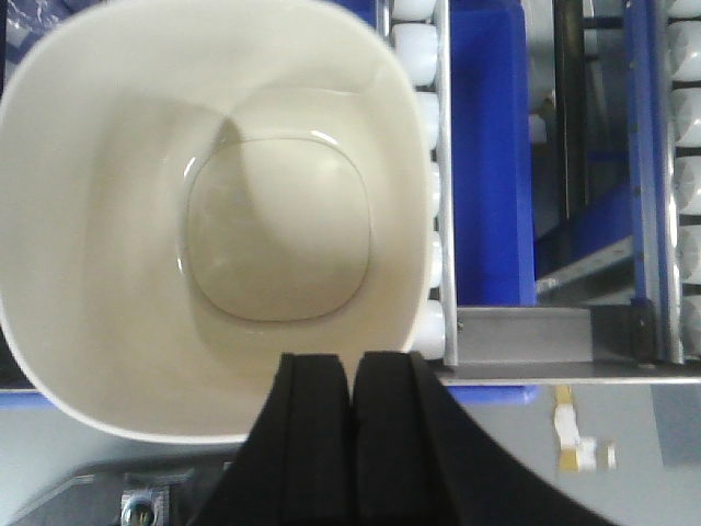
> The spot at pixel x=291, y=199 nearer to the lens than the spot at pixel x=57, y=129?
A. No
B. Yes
A
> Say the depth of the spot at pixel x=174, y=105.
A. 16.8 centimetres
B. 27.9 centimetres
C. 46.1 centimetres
B
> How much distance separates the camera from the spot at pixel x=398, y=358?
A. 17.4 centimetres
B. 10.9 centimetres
B
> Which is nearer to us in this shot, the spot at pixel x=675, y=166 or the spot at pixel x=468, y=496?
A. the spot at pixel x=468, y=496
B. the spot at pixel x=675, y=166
A
